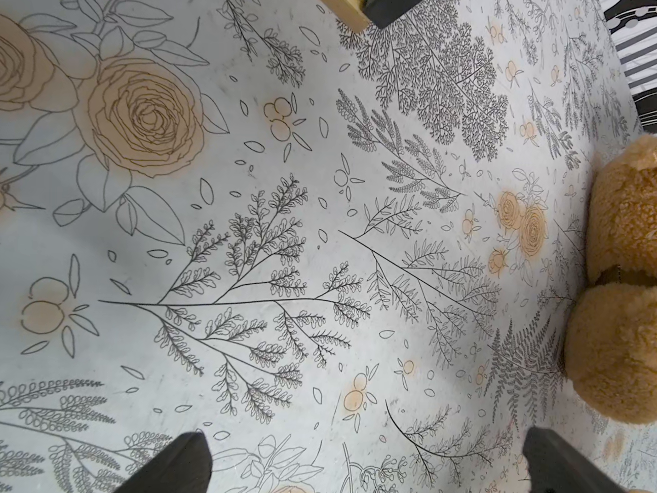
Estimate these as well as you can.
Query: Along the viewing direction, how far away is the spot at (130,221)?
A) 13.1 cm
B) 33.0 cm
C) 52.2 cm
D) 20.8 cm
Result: A
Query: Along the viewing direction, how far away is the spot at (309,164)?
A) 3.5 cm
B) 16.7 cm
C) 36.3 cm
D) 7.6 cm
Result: B
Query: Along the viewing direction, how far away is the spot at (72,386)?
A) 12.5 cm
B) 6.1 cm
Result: A
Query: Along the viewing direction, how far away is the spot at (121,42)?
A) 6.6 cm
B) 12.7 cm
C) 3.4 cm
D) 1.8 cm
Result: B
